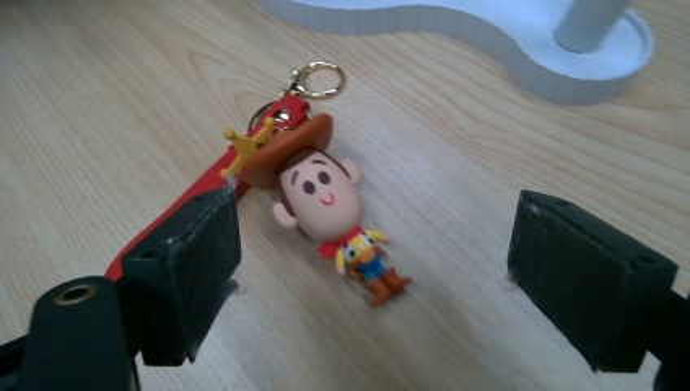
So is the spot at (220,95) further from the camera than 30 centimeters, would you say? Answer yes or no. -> No
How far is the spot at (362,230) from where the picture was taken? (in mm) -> Around 127 millimeters
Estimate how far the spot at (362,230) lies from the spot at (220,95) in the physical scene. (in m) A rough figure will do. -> Around 0.10 meters
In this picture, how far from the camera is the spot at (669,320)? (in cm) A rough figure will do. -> Around 6 centimeters
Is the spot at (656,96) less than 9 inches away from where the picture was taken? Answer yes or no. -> Yes
